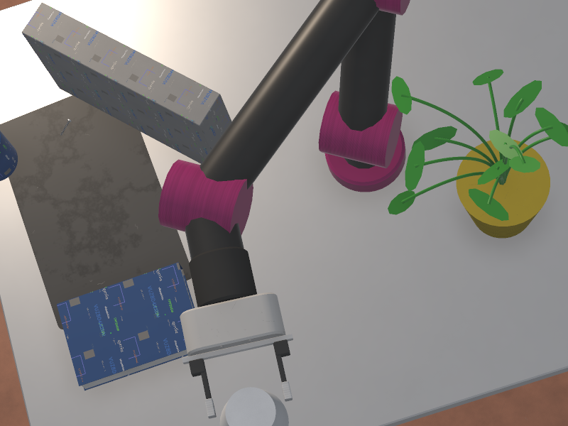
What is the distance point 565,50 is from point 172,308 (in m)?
0.657

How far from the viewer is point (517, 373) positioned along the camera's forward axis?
6.385 ft

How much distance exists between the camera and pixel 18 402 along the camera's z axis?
9.090 ft

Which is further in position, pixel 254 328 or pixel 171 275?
pixel 171 275

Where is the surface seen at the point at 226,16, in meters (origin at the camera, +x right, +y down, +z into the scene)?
(-0.084, -0.286, 2.163)

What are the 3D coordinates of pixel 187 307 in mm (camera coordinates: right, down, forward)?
(-131, 127, 1998)

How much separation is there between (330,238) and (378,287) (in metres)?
0.098

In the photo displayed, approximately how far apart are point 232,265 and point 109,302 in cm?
32.8

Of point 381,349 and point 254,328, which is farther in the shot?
point 381,349

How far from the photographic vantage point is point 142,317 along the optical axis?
2001 mm

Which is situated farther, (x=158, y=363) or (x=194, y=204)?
(x=158, y=363)

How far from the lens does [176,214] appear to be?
69.80 inches

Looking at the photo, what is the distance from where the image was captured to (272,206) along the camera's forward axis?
206.2 cm

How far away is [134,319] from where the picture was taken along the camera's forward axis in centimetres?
200.2

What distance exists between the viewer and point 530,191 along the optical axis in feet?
6.262

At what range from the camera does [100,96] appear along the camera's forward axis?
2060 mm

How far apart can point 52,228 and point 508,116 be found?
0.701 m

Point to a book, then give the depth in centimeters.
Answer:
(126,326), 200.0 centimeters
